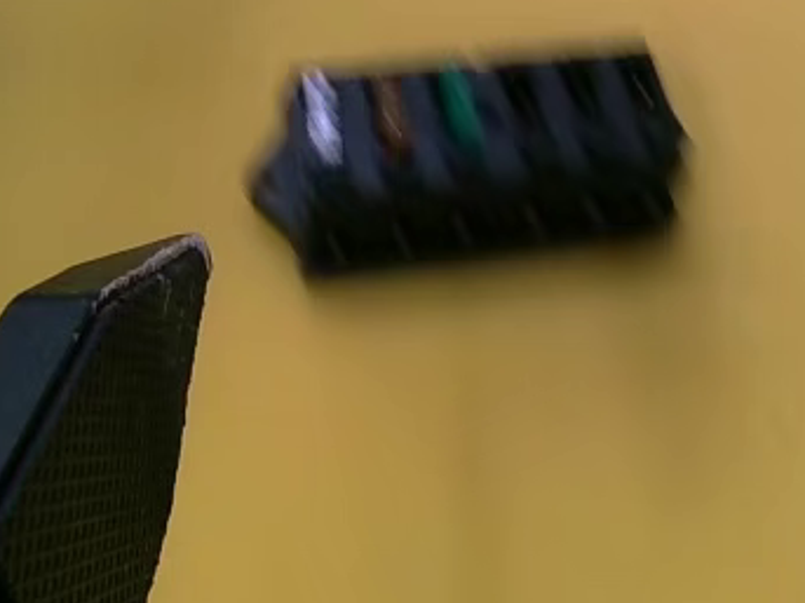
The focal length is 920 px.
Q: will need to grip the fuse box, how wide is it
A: 45 mm.
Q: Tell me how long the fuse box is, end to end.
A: 103 mm.
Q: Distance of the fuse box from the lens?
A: 202 mm.
